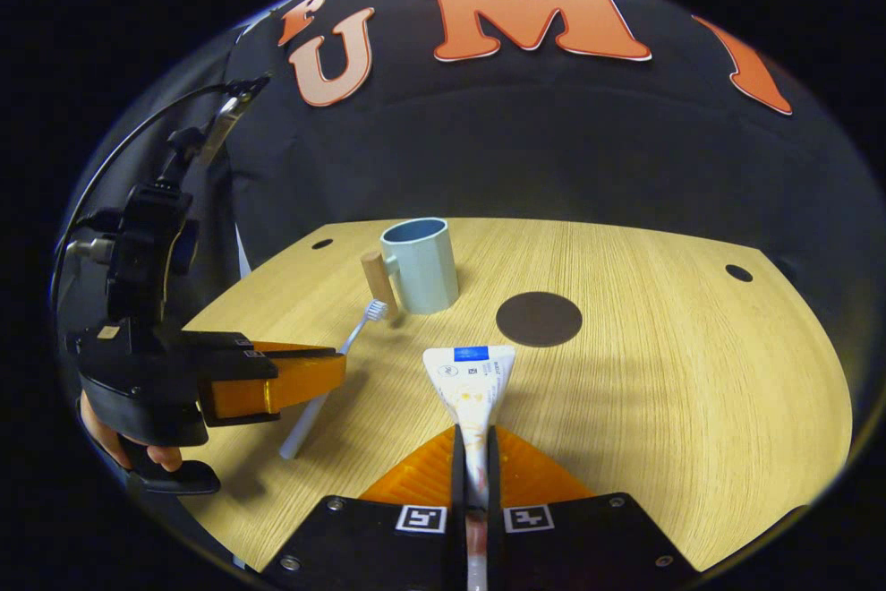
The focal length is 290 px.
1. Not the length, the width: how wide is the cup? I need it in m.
0.101
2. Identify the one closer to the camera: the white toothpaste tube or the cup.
white toothpaste tube
